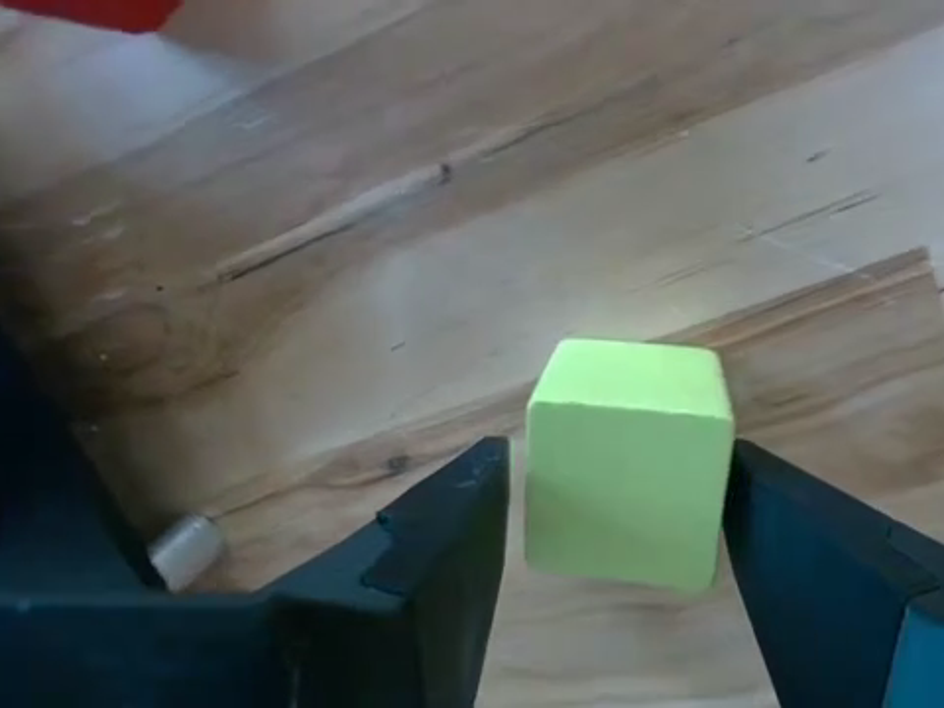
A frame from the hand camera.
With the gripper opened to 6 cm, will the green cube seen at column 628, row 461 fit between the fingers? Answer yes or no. yes
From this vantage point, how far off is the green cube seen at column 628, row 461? 9.1 cm
